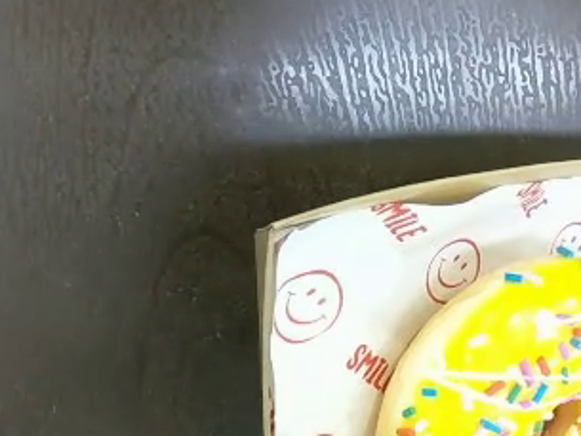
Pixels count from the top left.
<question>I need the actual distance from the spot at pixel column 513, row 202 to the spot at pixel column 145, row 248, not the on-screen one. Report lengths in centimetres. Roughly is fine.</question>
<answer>10</answer>
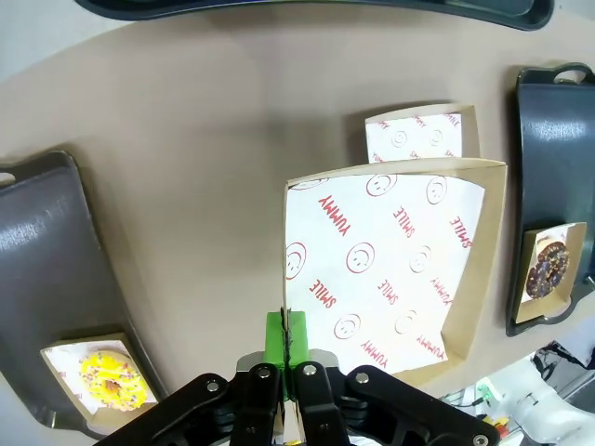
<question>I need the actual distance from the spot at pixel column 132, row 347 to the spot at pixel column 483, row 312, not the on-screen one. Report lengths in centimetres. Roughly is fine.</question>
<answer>48</answer>
